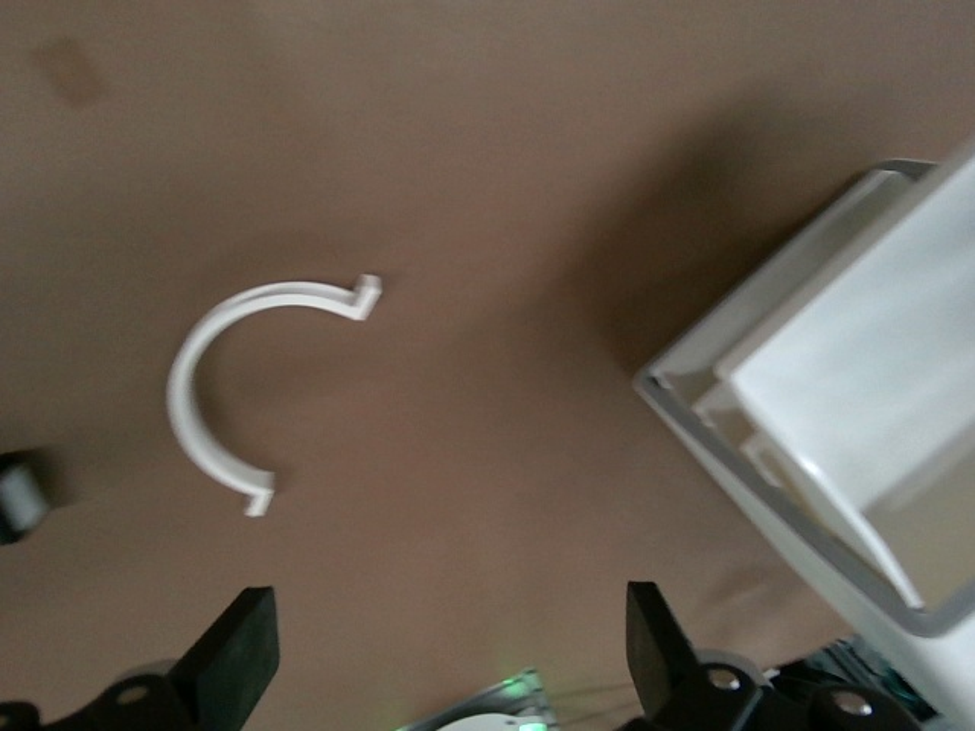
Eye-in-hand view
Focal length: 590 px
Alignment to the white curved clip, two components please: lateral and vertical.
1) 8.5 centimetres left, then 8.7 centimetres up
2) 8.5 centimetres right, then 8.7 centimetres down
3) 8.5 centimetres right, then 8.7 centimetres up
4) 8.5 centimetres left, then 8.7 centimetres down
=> 1)
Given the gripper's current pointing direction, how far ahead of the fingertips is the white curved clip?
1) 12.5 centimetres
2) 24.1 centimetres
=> 2)
